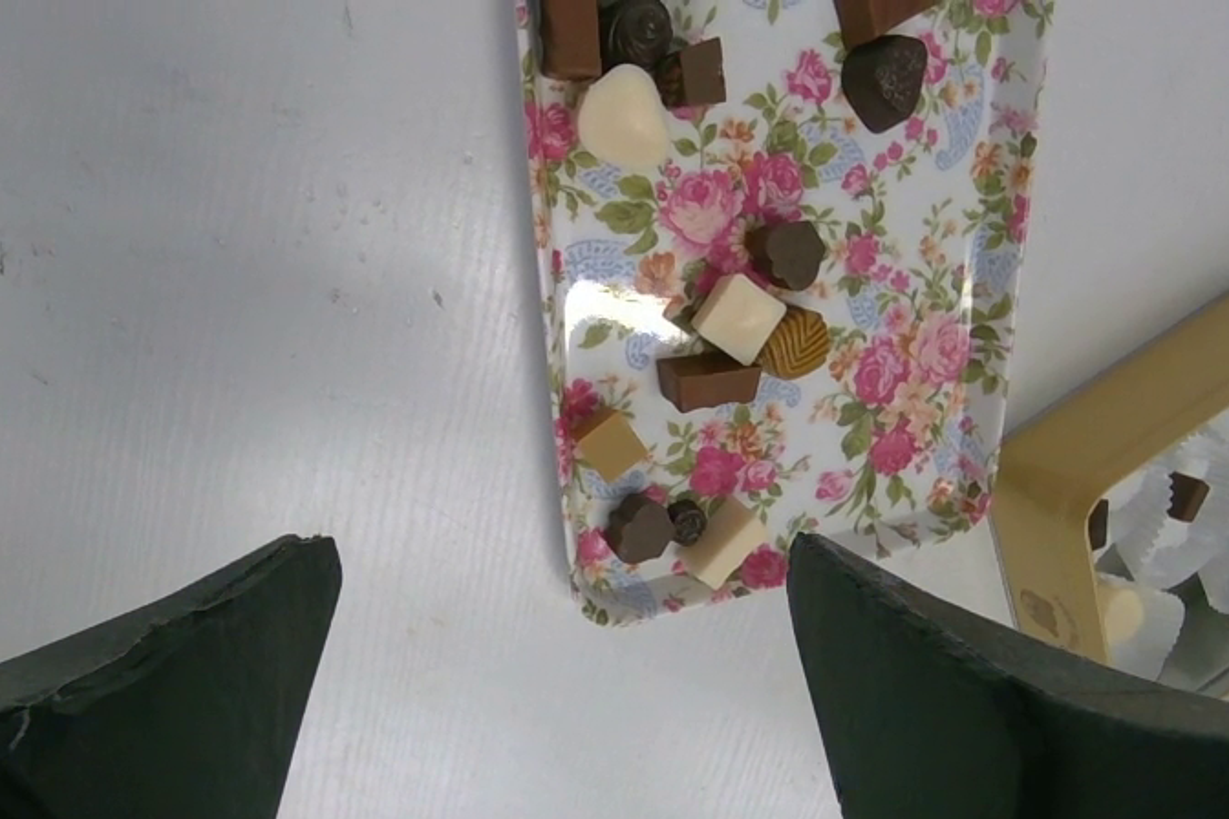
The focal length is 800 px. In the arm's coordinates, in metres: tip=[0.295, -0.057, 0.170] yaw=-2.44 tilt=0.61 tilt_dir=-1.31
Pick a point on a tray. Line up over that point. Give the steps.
Tray: at (950, 275)
Where the gripper would land: (440, 361)
Gap right in the picture ≈ 0.222 m
Gap up in the picture ≈ 0.024 m
Picture right, in the arm's axes = (cos(yaw), sin(yaw)) = (cos(-2.44), sin(-2.44)) = (-0.764, -0.645)
Picture up, in the arm's axes = (-sin(yaw), cos(yaw)) = (0.645, -0.764)
Move = gap right * picture right + gap up * picture up = 0.222 * (-0.764, -0.645) + 0.024 * (0.645, -0.764) = (-0.154, -0.162) m
Goal = tip + move = (0.295, -0.057) + (-0.154, -0.162) = (0.141, -0.219) m
Distance to move = sqrt((-0.154)^2 + (-0.162)^2) = 0.224 m
Already lined up (within 0.02 m)? 0.224 >= 0.02, so no
